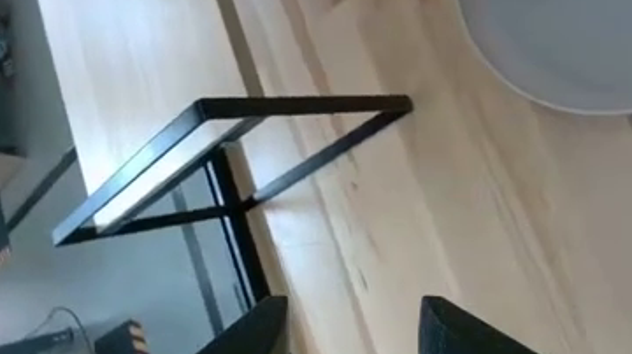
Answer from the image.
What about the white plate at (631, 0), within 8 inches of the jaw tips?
nope
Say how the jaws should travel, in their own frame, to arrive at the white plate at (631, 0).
6.2 inches right / 2.5 inches up / 8.6 inches forward
